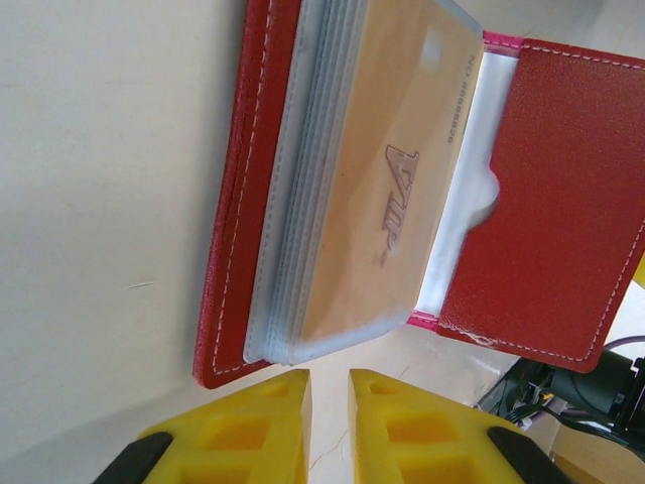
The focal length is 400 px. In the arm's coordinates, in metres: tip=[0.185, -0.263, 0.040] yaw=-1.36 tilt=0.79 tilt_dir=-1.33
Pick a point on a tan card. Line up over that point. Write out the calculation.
Tan card: pixel (419, 55)
Spot straight below the gripper: (299, 367)
Offset right in the picture ≈ 0.040 m
Offset up in the picture ≈ 0.072 m
Picture right, in the arm's axes = (cos(yaw), sin(yaw)) = (cos(-1.36), sin(-1.36)) = (0.209, -0.978)
Picture up, in the arm's axes = (-sin(yaw), cos(yaw)) = (0.978, 0.209)
Move = offset right × picture right + offset up × picture up = 0.040 × (0.209, -0.978) + 0.072 × (0.978, 0.209) = (0.079, -0.024) m
Goal = tip + move = (0.185, -0.263) + (0.079, -0.024) = (0.264, -0.287) m
Length of the move = √(0.079² + (-0.024)²) = 0.083 m
Lined up already (within 0.02 m)? 0.083 ≥ 0.02, so no
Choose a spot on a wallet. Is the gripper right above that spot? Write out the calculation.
Wallet: pixel (435, 173)
Spot straight below the gripper: (299, 367)
Offset right in the picture ≈ 0.056 m
Offset up in the picture ≈ 0.039 m
Picture right, in the arm's axes = (cos(yaw), sin(yaw)) = (cos(-1.36), sin(-1.36)) = (0.209, -0.978)
Picture up, in the arm's axes = (-sin(yaw), cos(yaw)) = (0.978, 0.209)
Move = offset right × picture right + offset up × picture up = 0.056 × (0.209, -0.978) + 0.039 × (0.978, 0.209) = (0.050, -0.047) m
Goal = tip + move = (0.185, -0.263) + (0.050, -0.047) = (0.235, -0.310) m
Length of the move = √(0.050² + (-0.047)²) = 0.069 m
Lined up (within 0.02 m)? 0.069 ≥ 0.02, so no
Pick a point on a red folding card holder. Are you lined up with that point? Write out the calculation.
Red folding card holder: pixel (545, 271)
Spot straight below the gripper: (299, 367)
Offset right in the picture ≈ 0.095 m
Offset up in the picture ≈ 0.000 m
Picture right, in the arm's axes = (cos(yaw), sin(yaw)) = (cos(-1.36), sin(-1.36)) = (0.209, -0.978)
Picture up, in the arm's axes = (-sin(yaw), cos(yaw)) = (0.978, 0.209)
Move = offset right × picture right + offset up × picture up = 0.095 × (0.209, -0.978) + 0.000 × (0.978, 0.209) = (0.020, -0.093) m
Goal = tip + move = (0.185, -0.263) + (0.020, -0.093) = (0.205, -0.356) m
Length of the move = √(0.020² + (-0.093)²) = 0.095 m
Lined up (within 0.02 m)? 0.095 ≥ 0.02, so no
